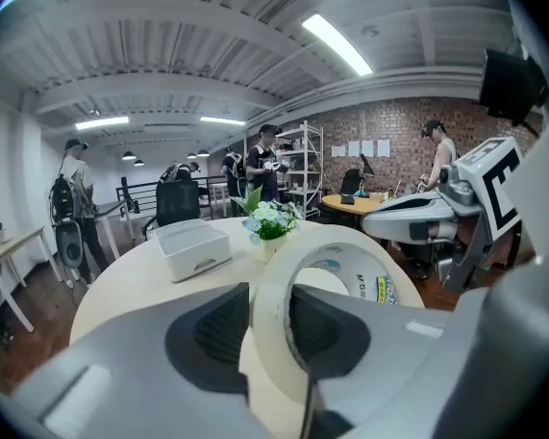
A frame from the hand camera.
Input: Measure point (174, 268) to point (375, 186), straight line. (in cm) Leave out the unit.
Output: 291.8
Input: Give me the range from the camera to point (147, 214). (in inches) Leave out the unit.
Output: 137.5
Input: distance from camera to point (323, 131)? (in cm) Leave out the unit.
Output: 271.4
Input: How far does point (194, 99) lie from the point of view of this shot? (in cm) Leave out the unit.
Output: 251.2
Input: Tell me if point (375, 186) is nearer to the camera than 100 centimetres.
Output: No.
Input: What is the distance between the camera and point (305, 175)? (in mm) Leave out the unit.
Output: 2641
